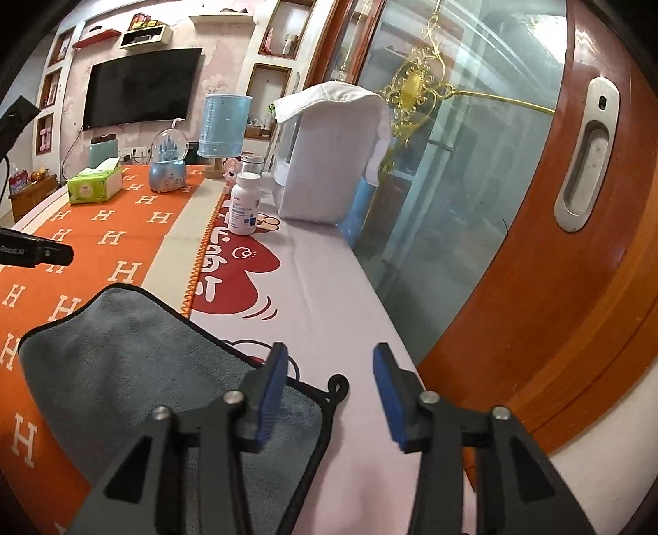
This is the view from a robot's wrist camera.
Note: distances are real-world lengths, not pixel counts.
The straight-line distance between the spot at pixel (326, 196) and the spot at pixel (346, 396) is 38 cm.
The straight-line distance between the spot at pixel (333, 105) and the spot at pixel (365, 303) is 34 cm.
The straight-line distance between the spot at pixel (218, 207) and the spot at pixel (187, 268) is 22 cm.
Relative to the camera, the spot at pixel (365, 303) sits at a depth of 35 cm.
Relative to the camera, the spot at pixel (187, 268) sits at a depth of 30 cm.
